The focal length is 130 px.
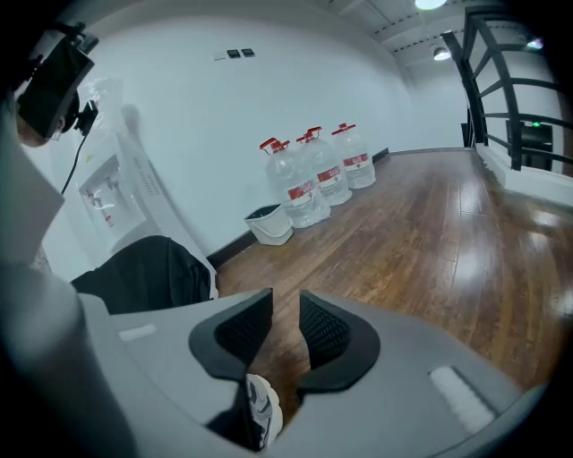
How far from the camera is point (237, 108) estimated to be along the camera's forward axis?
2.156ft

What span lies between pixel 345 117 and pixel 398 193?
94.0 centimetres

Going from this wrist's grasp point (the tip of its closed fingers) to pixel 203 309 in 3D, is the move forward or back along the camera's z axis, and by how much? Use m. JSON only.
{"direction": "back", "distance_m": 0.040}

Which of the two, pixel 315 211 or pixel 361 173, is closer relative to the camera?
pixel 315 211

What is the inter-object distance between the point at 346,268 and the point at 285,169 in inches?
21.23

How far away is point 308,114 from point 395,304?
1231 mm

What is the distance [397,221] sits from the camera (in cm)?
48.3

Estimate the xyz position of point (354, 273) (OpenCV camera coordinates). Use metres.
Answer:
(0.211, 0.151, 0.390)

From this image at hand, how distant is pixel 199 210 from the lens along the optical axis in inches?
27.28

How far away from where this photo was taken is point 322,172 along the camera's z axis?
766 mm

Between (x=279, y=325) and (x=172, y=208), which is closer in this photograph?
(x=279, y=325)

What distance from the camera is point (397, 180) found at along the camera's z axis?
79.5 cm

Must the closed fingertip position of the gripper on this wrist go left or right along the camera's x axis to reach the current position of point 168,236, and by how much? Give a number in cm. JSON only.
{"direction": "left", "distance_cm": 46.2}

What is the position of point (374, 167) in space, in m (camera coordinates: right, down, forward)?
(0.934, -0.623, 1.236)

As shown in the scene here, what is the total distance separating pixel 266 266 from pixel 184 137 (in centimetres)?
83.6

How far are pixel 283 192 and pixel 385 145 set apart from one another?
1.770 m

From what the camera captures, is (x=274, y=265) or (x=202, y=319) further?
(x=274, y=265)

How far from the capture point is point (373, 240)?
0.466 meters

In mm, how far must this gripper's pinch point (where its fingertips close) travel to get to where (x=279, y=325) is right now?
333

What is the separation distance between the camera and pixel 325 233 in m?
0.640

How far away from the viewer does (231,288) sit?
1.868 ft

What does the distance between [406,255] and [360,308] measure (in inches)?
17.06

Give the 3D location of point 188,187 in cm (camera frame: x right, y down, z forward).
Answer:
(-55.1, -21.5, 64.1)

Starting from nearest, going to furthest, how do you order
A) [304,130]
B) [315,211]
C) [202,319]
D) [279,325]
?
[202,319], [279,325], [315,211], [304,130]

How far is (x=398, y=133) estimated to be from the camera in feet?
5.220

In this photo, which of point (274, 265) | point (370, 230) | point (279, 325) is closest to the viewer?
point (279, 325)

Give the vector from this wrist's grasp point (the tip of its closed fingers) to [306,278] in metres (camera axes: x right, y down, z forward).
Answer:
(0.075, 0.134, 0.349)
